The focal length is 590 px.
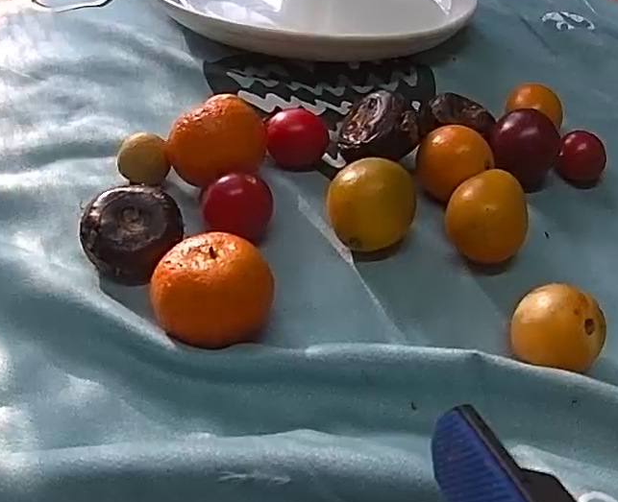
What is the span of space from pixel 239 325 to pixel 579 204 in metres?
0.203

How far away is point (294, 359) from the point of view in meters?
0.205

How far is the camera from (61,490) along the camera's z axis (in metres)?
0.146

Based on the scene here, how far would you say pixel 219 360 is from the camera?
205 millimetres

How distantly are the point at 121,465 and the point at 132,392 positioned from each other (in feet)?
0.171

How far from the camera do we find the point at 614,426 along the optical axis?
7.34 inches

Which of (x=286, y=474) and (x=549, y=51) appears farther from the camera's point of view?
(x=549, y=51)

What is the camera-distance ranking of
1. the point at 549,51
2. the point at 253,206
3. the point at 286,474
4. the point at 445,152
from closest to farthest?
1. the point at 286,474
2. the point at 253,206
3. the point at 445,152
4. the point at 549,51

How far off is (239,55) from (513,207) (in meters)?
0.215

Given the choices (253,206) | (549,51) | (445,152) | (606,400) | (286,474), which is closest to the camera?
(286,474)

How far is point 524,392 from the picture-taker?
19.6 cm

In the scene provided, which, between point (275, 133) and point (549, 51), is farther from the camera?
point (549, 51)

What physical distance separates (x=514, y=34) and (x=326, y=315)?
0.332 m

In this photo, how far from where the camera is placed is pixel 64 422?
188mm

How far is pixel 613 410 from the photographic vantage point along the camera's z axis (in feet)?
0.615

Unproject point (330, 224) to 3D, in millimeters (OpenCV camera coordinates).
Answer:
(9, -11, 254)

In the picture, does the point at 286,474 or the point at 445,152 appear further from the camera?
the point at 445,152

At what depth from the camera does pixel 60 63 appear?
353 millimetres

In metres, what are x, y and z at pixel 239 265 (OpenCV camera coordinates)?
(-0.024, 0.005, 0.207)

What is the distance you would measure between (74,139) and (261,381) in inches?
7.07

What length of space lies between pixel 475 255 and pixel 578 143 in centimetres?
11.4

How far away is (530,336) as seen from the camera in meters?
0.208

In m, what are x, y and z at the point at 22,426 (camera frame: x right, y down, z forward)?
(-0.099, 0.063, 0.184)
